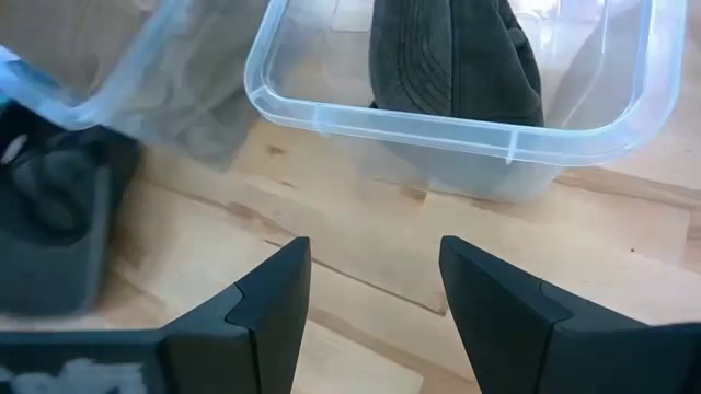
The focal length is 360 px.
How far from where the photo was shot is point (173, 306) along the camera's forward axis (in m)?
0.33

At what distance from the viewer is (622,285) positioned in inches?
9.48

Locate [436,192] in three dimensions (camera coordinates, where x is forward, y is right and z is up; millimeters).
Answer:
(295, 73, 5)

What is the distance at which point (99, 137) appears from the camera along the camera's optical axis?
0.36 meters

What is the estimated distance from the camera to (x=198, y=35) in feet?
1.01

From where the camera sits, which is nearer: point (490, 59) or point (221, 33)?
point (490, 59)

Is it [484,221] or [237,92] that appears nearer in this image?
[484,221]

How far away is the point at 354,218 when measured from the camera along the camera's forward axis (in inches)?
12.16

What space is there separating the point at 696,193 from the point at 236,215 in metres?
0.36

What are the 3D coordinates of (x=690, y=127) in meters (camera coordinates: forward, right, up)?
(0.256, 0.248, 0.051)

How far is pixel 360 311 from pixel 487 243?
112 mm

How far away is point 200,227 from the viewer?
35.1cm

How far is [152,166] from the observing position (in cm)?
39.2

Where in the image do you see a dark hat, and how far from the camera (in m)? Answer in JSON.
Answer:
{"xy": [454, 55], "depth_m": 0.211}

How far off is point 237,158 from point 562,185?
0.29 m

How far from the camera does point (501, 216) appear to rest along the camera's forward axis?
0.28 m

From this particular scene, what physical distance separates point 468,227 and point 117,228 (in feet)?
1.17

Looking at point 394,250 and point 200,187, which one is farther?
point 200,187
